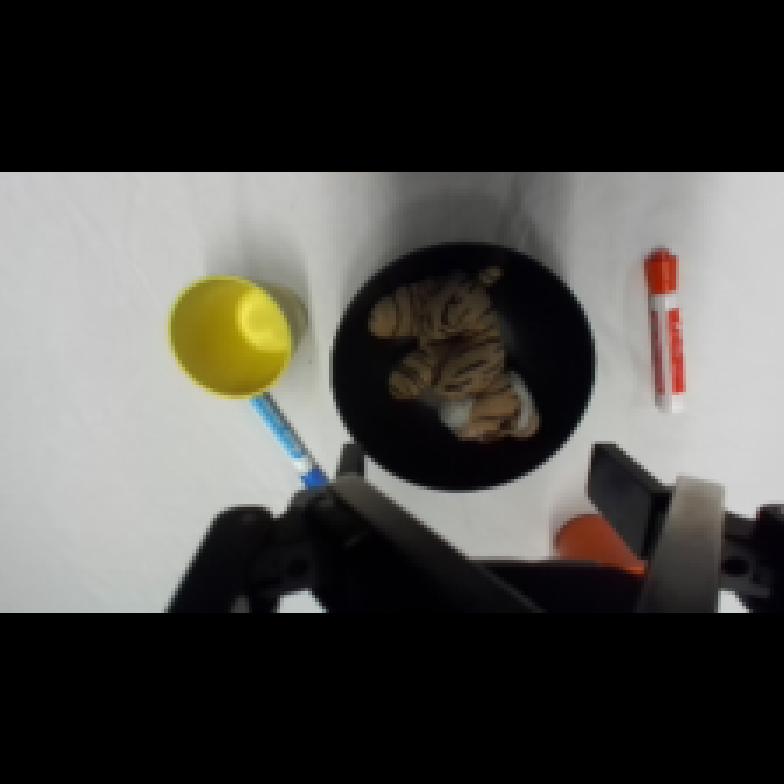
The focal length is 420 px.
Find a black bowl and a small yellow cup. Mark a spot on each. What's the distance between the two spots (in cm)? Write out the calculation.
Black bowl: at (547, 337), depth ≈ 30.7 cm
Small yellow cup: at (236, 337), depth ≈ 33.5 cm
Offset across the image ≈ 23.6 cm
Depth offset = 33.5 - 30.7 = 2.8 cm
Straight-line distance = √(offset across the image² + depth offset²) = √(23.6² + 2.8²) = 23.8 cm
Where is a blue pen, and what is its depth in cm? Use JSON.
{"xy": [306, 467], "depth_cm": 36.6}
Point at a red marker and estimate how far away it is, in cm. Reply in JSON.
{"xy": [663, 267], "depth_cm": 30.1}
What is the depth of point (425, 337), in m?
0.311
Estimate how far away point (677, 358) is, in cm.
31.8
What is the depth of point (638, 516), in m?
0.119
